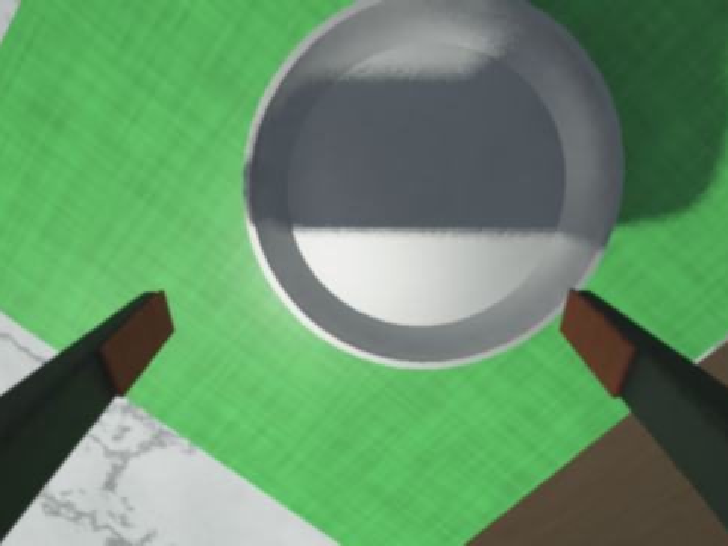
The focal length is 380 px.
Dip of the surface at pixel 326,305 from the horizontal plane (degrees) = 42
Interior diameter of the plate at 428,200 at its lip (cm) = 15.7
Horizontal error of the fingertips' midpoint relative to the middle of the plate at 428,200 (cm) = 3.5
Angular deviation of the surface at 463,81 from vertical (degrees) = 90
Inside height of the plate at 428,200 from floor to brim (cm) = 1.6
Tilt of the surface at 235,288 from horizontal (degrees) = 0
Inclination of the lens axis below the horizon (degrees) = 74
